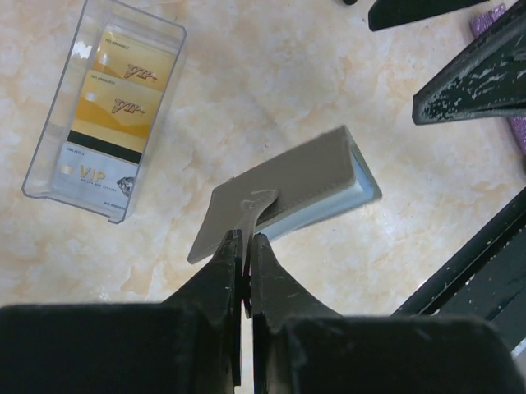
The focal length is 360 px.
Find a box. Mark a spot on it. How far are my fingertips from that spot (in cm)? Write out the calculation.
Where the fingertips would meet: at (246, 243), depth ≈ 14.9 cm
Box: at (123, 66), depth ≈ 37.7 cm
Ahead = object depth - fingertip depth = 37.7 - 14.9 = 22.8 cm
Right of the fingertips ≈ -13.1 cm
Down from the fingertips ≈ -15.9 cm
Distance = √(ahead² + right² + down²) = √(22.8² + (-13.1)² + (-15.9)²) = 30.7 cm
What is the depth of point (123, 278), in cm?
39.7
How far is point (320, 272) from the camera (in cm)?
43.1
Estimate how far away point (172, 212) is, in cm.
40.1
